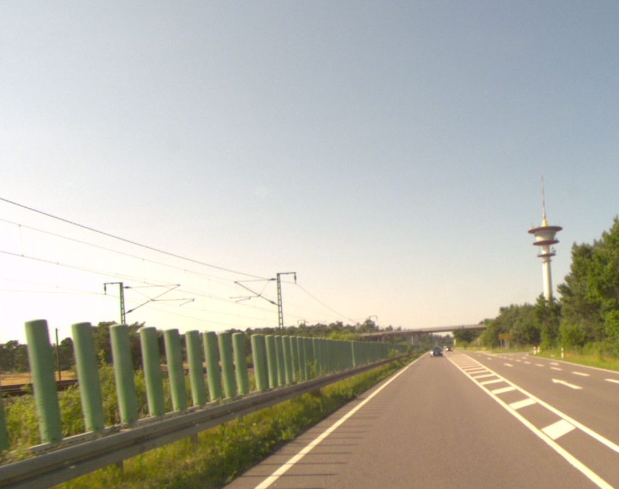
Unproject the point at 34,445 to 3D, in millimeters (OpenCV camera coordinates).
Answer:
(-2530, 1940, 5539)

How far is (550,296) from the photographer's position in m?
70.5

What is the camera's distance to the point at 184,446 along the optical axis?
7529 mm

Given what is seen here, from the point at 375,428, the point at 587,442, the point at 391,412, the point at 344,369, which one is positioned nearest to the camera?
the point at 587,442

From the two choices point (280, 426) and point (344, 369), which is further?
point (344, 369)

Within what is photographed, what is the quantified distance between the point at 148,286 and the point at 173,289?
2252mm

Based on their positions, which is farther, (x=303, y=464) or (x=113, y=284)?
(x=113, y=284)

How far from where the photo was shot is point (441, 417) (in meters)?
11.7

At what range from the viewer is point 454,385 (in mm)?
20325

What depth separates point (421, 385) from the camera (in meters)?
20.9

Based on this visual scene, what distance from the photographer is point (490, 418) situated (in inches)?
440

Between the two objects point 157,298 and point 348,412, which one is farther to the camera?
point 157,298

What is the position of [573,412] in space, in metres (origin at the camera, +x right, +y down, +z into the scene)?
(6.18, 3.84, 11.23)

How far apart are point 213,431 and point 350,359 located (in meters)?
15.2

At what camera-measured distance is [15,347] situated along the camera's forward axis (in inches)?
223

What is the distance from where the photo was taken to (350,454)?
807cm

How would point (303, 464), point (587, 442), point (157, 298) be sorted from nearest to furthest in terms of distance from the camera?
point (303, 464) → point (587, 442) → point (157, 298)

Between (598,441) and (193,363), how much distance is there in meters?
6.71

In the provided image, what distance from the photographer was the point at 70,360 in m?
6.35

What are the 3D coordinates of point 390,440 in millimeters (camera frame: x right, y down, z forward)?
(1409, 3404, 8992)

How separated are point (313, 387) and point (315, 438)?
4825 millimetres

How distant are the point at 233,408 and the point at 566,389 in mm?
12058

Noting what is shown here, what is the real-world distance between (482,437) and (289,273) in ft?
125
